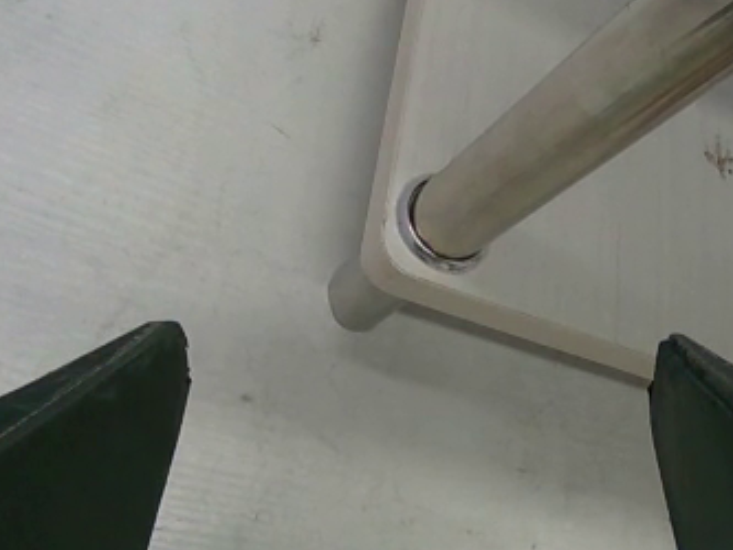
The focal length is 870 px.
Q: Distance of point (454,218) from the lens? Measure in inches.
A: 9.1 inches
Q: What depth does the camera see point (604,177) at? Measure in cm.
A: 28.6 centimeters
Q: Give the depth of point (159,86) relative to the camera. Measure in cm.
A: 30.3 centimeters
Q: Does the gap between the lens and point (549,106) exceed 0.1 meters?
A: yep
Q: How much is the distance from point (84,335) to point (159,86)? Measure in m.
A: 0.092 meters
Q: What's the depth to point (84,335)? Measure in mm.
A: 266 millimeters
